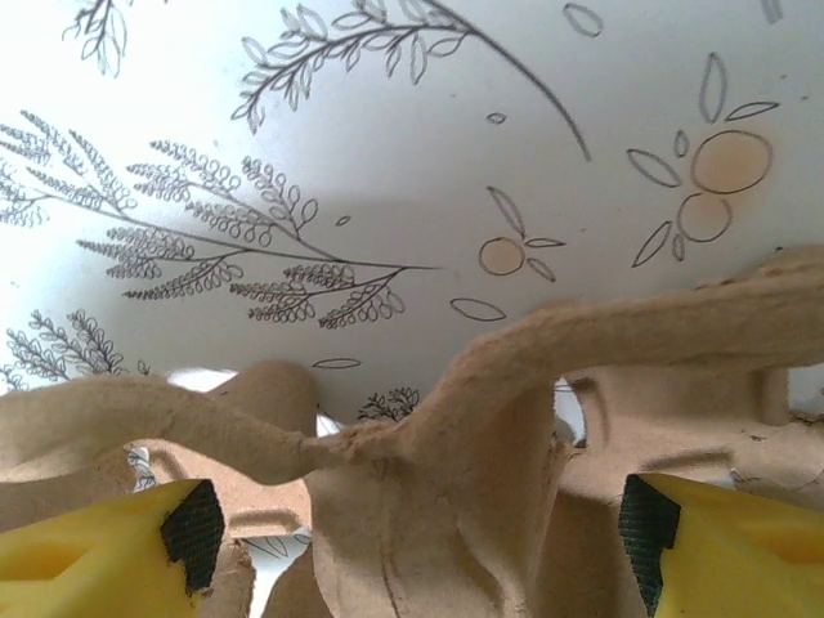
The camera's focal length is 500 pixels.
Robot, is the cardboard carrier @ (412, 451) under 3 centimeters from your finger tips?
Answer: yes
